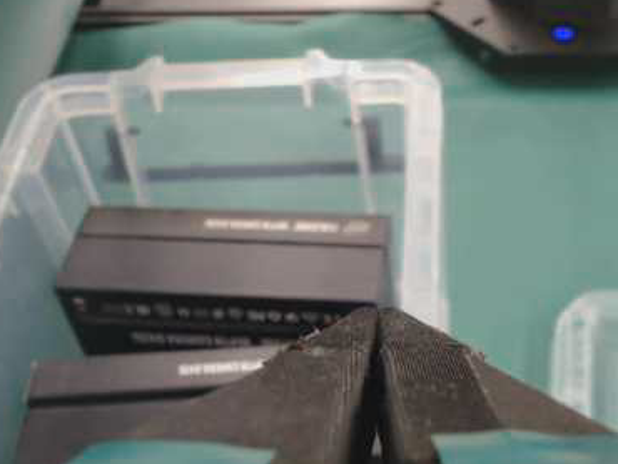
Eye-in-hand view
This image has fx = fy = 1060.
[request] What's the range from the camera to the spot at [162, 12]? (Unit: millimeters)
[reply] Its depth is about 817 mm.
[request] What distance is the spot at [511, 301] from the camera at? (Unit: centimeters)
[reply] It's 58.2 cm away.
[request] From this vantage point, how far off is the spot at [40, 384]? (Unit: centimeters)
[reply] The camera is 42.3 cm from the spot at [40, 384].
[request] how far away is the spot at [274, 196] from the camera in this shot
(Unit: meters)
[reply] About 0.524 m from the camera.
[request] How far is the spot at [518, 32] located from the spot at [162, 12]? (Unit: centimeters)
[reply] 27.0 cm
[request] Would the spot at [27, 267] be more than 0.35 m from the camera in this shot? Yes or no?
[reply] Yes
